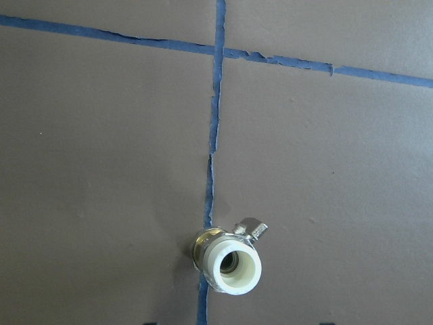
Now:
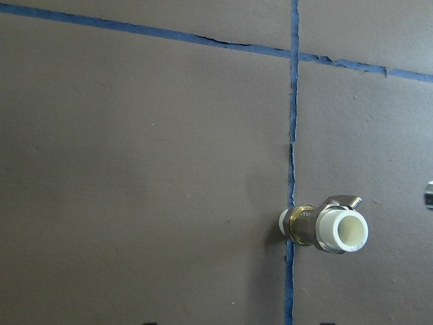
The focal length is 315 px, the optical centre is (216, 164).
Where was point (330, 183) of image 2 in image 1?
[257, 200]
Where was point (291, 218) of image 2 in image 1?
[196, 244]
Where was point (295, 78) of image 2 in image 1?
[219, 78]
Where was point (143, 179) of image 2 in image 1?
[27, 197]
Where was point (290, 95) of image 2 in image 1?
[212, 97]
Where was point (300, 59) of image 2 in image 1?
[226, 56]
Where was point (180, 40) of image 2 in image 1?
[78, 35]
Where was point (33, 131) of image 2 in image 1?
out of view
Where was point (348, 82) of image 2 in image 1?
[284, 82]
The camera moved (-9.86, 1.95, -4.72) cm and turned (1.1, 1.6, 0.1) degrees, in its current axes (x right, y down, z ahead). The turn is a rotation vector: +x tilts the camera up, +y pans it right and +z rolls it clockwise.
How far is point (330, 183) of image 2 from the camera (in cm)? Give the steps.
Same point in image 1: (257, 200)
Lens distortion: small
Without the rotation = (257, 200) rotated by (-1.1, -1.6, -0.1) degrees = (248, 206)
Shift in x = 248 - 330 = -82 px
Pixels from centre = 248 - 216 = 32 px
Depth = (focal length · move right - pixels from centre · move ahead) / shift = (315 · (-9.86) - 32 · (-4.72)) / (-82) = (-3105.9 - (-151.04)) / (-82) = -2954.86 / (-82) = 36.0 cm
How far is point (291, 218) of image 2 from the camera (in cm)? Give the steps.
Same point in image 1: (196, 244)
Lens distortion: small
Without the rotation = (196, 244) rotated by (-1.1, -1.6, -0.1) degrees = (187, 251)
Shift in x = 187 - 291 = -104 px
Pixels from centre = 187 - 216 = -29 px
Depth = (focal length · move right - pixels from centre · move ahead) / shift = (315 · (-9.86) - (-29) · (-4.72)) / (-104) = (-3105.9 - 136.88) / (-104) = -3242.78 / (-104) = 31.2 cm
